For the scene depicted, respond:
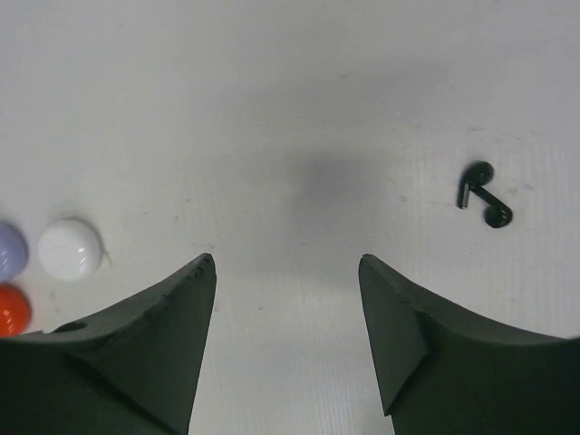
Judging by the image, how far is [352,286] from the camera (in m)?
0.26

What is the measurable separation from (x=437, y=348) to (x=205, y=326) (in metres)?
0.09

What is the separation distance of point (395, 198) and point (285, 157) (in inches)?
3.23

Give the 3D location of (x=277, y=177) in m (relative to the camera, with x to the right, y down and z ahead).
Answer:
(-0.010, -0.031, 0.253)

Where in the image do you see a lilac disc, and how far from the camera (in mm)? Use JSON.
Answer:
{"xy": [10, 251], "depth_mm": 281}

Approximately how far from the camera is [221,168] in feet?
0.85

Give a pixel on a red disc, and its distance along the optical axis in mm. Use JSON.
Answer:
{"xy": [11, 311], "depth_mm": 289}

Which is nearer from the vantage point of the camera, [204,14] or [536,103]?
[536,103]

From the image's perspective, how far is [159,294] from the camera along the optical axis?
0.318ft

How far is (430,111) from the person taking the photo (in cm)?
23.0

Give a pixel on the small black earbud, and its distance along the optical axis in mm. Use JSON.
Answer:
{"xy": [482, 194], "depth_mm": 227}

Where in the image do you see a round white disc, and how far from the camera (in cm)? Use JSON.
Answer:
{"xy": [69, 247], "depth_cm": 26.9}

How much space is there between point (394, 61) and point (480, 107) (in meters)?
0.06

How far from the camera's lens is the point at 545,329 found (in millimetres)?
243

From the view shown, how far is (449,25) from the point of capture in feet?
0.72

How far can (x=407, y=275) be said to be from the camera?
25.1 cm

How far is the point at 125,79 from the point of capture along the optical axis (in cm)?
25.7

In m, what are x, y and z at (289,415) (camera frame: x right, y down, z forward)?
(-0.002, 0.159, 0.286)

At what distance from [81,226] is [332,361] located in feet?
0.73

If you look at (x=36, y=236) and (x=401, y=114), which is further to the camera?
(x=36, y=236)

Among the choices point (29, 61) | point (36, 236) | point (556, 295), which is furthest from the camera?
point (36, 236)

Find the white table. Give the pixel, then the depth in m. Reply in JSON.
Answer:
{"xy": [290, 82], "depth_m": 0.240}
